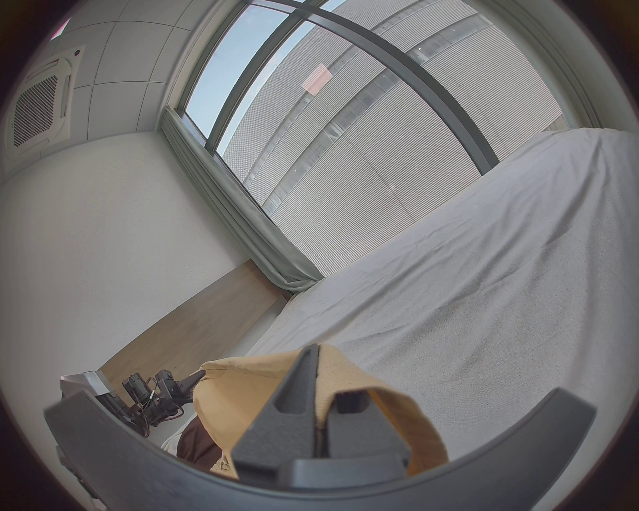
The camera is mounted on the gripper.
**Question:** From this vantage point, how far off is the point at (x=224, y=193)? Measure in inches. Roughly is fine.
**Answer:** 48in

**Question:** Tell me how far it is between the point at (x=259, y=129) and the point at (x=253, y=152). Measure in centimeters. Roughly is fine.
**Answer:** 18cm

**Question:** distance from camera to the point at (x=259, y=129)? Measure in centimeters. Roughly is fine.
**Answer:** 107cm

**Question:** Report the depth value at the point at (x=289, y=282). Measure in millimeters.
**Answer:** 1317mm

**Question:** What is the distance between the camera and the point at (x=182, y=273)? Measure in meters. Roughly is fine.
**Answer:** 0.97m

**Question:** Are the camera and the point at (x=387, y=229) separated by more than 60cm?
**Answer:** yes

